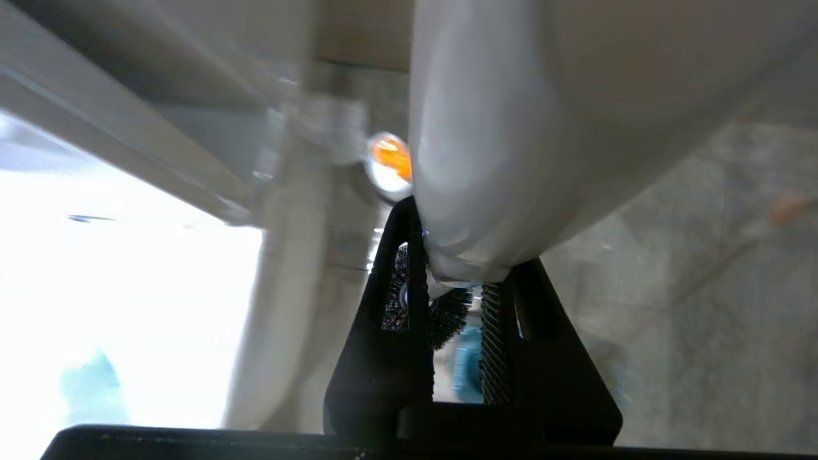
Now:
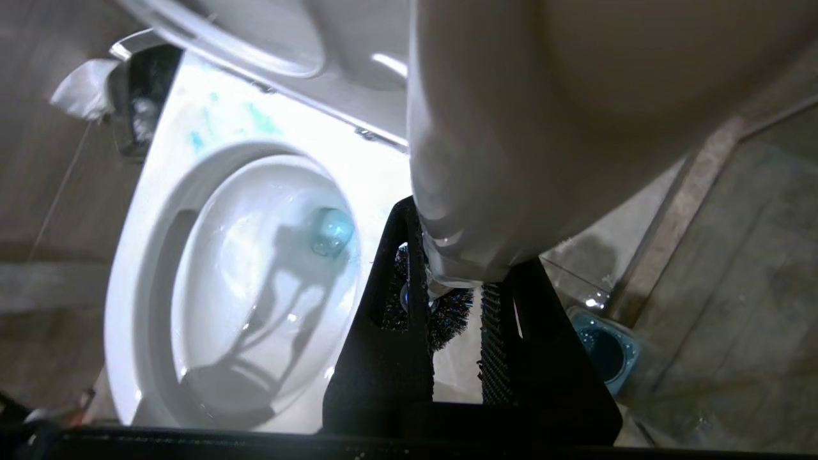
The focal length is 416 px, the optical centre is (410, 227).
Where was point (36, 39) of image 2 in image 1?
out of view
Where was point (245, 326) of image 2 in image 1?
out of view
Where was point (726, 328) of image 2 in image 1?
[605, 282]
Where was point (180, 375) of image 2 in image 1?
out of view
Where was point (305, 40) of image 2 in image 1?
out of view
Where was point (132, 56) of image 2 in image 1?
out of view
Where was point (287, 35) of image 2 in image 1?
out of view
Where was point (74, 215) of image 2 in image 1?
out of view
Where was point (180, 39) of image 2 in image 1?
out of view
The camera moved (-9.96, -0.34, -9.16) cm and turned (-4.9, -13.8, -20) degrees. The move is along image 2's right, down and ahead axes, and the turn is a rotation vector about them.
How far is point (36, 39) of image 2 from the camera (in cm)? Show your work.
Same point in image 1: out of view, so can't triangulate
Estimated depth ≈ 61.8 cm
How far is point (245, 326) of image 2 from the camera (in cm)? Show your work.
Same point in image 1: out of view, so can't triangulate
Estimated depth ≈ 61.4 cm
